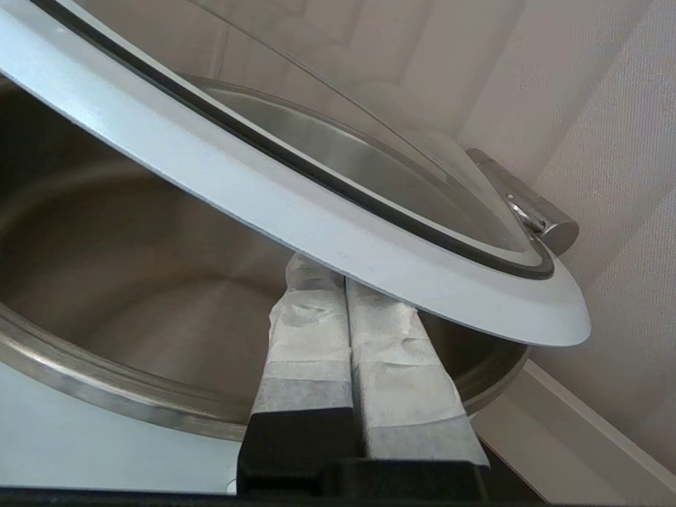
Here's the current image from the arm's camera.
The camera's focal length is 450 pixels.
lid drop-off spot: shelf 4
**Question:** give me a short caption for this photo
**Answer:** taped gripper at a tilted pot lid

**Question:** How far off is the steel-lined pot at pixel column 27, row 423 from whoever took this picture, in centimetres? Return JSON.
**Answer:** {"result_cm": 13.2}

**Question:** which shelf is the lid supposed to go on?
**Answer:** the lid should go on shelf 4.

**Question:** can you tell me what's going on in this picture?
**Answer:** a gripper with its fingers wrapped in white tape is at the edge of a tilted glass lid over an open steel-lined pot, next to a pale textured wall.

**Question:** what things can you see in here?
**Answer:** there's a steel-lined pot, a glass lid with a white rim and a shiny metal handle or knob, a taped gripper, and a pale wall.

**Question:** For this image, determine the depth of the surface at column 529, row 487. Use centimetres. Return JSON.
**Answer:** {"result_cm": 27.2}

**Question:** Range to the surface at column 585, row 32, in centimetres? Return JSON.
**Answer:** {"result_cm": 31.1}

